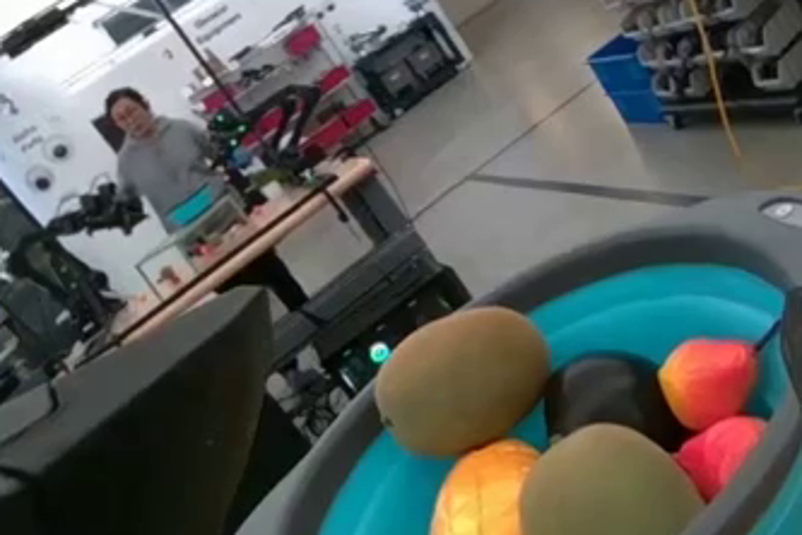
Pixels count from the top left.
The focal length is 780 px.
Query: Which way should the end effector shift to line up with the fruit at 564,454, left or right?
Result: Right.
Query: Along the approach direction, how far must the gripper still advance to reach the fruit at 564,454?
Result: Approx. 0.092 m.
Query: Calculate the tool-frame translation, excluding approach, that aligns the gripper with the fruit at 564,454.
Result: 0.020 m right / 0.094 m down.
